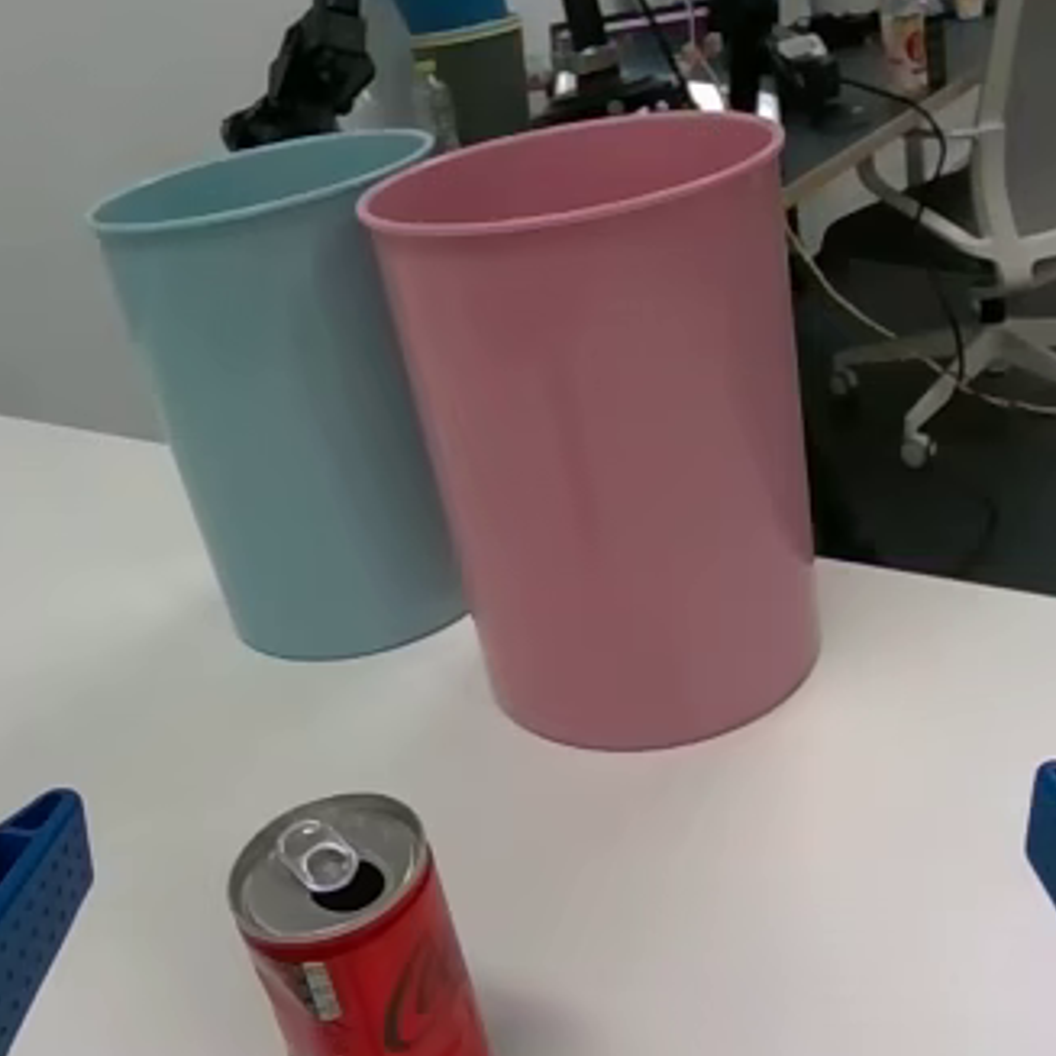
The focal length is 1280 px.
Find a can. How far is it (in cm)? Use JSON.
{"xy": [372, 993], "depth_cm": 31.4}
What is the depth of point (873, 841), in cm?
44.2
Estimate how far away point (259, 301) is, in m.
0.535
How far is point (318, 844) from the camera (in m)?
0.335
